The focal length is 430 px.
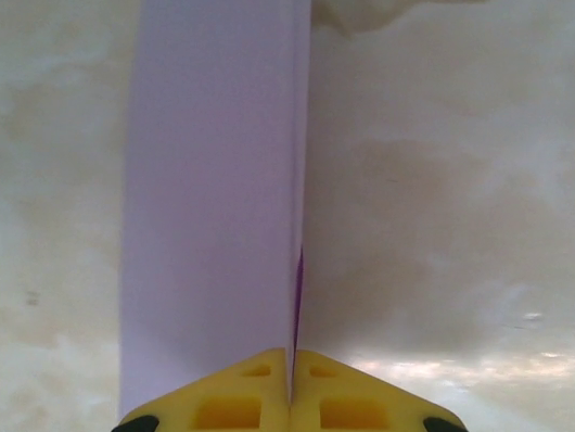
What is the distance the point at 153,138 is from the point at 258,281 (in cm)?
5.4

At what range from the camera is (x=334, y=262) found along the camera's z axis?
123mm

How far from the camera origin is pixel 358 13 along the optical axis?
112mm

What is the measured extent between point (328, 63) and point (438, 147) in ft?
0.122

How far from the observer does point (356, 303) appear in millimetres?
123

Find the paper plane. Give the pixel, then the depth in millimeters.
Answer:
(213, 169), 127 millimeters

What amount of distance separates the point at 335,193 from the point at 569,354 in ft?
0.244

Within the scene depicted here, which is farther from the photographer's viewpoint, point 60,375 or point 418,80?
point 60,375

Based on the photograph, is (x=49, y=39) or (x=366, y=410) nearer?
(x=366, y=410)

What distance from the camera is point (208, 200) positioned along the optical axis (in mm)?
129

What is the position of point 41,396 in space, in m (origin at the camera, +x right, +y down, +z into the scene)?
(-0.091, 0.067, 0.155)

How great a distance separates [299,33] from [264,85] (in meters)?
0.017

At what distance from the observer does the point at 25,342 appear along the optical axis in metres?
0.154

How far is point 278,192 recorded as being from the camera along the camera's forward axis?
123 millimetres

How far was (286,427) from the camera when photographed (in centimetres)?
6.2

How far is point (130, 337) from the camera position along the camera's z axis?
0.142 meters

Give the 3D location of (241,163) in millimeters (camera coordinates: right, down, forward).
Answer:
(-13, -15, 125)

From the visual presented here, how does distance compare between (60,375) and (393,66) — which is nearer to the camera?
(393,66)
